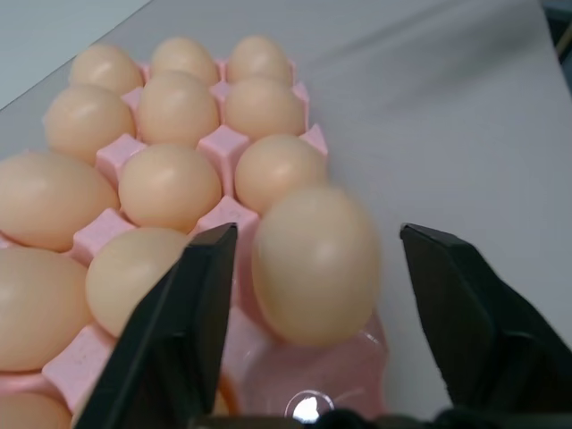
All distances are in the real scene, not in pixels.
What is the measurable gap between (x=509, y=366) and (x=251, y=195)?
0.092 m

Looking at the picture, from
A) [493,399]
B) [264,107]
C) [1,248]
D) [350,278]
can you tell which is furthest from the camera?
[264,107]

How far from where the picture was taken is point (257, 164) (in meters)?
0.128

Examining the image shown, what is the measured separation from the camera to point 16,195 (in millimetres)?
125

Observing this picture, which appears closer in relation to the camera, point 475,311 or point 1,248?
point 475,311

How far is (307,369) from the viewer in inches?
4.08

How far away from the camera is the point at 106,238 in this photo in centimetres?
12.3

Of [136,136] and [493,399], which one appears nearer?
[493,399]

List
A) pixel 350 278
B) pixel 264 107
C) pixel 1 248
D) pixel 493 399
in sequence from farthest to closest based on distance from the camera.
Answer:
pixel 264 107, pixel 1 248, pixel 350 278, pixel 493 399

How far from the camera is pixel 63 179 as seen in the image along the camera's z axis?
12.9cm

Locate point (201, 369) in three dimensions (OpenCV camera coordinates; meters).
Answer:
(-0.016, 0.029, 0.066)

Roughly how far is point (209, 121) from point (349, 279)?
0.106 m

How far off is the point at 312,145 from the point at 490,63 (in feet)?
0.614

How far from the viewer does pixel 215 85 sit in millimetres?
190

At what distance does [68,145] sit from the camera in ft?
0.508

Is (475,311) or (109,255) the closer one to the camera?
(475,311)

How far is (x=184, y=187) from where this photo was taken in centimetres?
12.6

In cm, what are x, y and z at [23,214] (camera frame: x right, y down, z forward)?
(-9.4, -0.1, 12.4)

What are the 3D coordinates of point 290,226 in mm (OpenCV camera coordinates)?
(1, 2, 101)

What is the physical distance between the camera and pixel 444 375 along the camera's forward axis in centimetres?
7.7

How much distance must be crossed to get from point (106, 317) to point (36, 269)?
29mm

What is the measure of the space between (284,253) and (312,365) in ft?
0.116

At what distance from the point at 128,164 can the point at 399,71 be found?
0.202 metres
